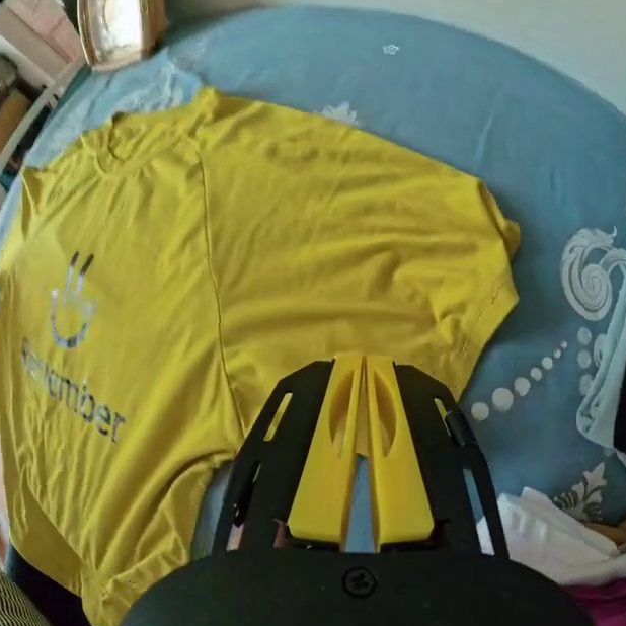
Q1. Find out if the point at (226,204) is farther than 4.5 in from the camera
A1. yes

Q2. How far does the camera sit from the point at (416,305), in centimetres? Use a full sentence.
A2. Relative to the camera, the point at (416,305) sits at a depth of 21.0 cm.

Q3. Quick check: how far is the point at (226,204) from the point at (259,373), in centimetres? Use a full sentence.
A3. A straight line from the point at (226,204) to the point at (259,373) would be 16.3 cm long.

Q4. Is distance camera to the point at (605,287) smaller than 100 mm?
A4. no

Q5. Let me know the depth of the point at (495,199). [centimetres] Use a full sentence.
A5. The point at (495,199) appears at a camera distance of 21.4 cm.

